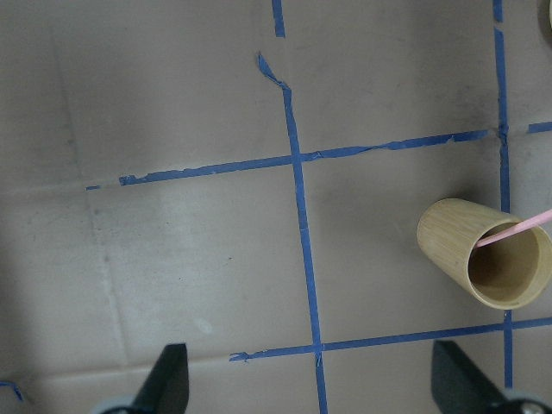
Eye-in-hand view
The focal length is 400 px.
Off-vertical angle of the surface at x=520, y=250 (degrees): 1 deg
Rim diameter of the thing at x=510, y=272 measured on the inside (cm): 7.4 centimetres
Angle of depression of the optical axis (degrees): 79 deg
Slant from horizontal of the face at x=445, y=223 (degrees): 90 deg
